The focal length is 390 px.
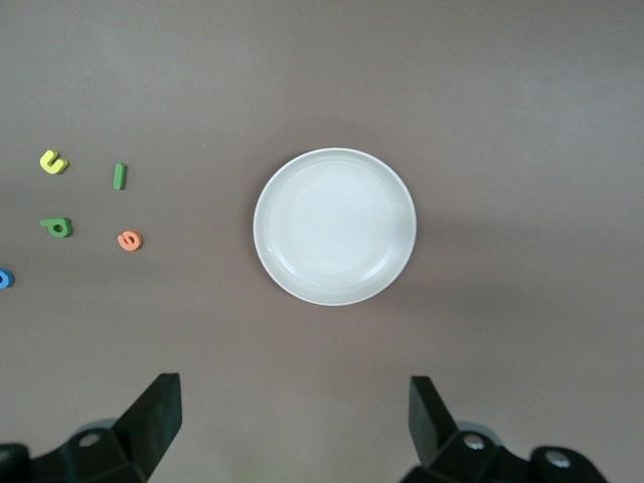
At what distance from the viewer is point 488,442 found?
103mm

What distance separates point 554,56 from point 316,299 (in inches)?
15.94

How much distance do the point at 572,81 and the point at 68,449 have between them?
0.561m

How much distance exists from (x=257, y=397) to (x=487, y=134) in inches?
18.69

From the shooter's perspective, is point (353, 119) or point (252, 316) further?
point (252, 316)

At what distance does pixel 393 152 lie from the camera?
1.557ft

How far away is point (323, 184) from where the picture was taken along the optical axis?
480mm

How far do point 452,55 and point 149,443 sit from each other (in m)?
0.473

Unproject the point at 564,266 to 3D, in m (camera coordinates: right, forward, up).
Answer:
(0.321, 0.518, -0.031)

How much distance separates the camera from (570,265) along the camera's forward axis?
51.8 cm

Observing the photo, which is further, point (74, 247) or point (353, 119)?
point (74, 247)

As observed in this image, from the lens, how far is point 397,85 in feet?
1.488

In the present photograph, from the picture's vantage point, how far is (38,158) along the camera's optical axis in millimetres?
469

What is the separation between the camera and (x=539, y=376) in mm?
563

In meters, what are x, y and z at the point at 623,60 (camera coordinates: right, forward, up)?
(0.348, 0.450, 0.212)

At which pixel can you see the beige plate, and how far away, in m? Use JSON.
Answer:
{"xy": [334, 226], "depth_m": 0.495}

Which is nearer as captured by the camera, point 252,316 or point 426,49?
point 426,49

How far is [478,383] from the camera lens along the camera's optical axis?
1.854 ft
